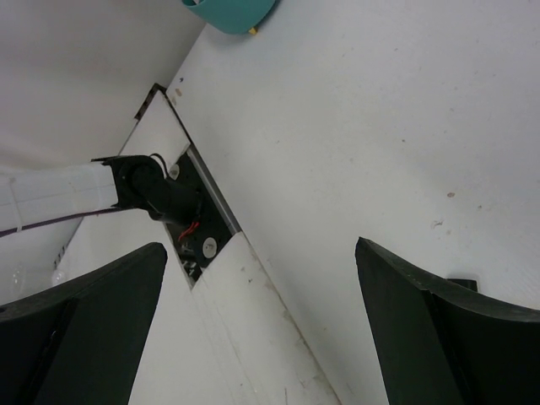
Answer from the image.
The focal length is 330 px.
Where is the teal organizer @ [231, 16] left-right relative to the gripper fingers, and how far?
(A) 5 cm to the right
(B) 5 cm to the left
(B) 5 cm to the left
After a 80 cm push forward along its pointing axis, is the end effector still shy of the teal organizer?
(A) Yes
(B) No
(B) No
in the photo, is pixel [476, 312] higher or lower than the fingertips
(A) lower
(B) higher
(A) lower
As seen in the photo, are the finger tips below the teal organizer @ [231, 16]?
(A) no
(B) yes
(B) yes
